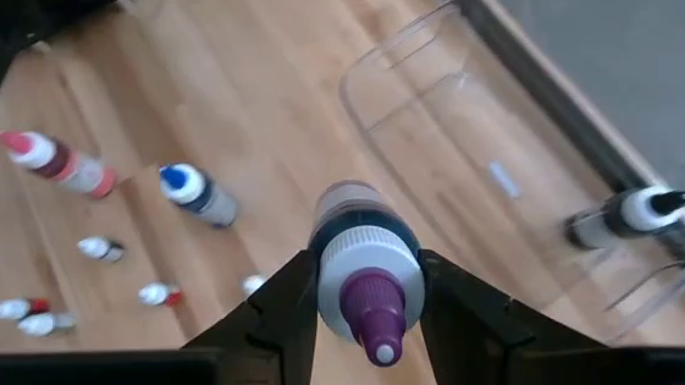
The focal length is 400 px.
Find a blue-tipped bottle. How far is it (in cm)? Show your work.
Location: (188, 188)
Endpoints: (187, 211), (208, 176)
Size in pixels = √((208 - 187)² + (211 - 176)²) = 41 px
True size ≈ 3.2 cm
Distance from the camera = focal length × true size / size in pixels = 400 × 3.2 / 41 = 31.2 cm
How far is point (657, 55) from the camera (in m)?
0.400
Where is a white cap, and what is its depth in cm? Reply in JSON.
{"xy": [12, 308], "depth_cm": 34.0}
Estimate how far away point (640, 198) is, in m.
0.270
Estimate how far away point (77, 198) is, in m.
0.409
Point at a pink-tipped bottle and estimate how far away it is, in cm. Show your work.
Location: (39, 153)
Endpoints: (46, 177), (61, 144)
Size in pixels = √((61 - 46)² + (177 - 144)²) = 36 px
True size ≈ 3.1 cm
Distance from the camera = focal length × true size / size in pixels = 400 × 3.1 / 36 = 34.4 cm
